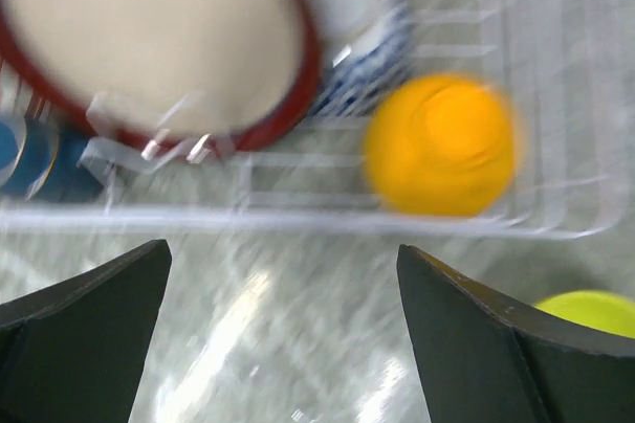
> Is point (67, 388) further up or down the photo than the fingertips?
Down.
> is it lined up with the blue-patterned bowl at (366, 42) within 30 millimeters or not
No.
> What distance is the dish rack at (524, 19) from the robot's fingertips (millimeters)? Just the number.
321
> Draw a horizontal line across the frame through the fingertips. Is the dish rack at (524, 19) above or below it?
Above.
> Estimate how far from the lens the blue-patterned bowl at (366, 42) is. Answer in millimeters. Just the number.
280
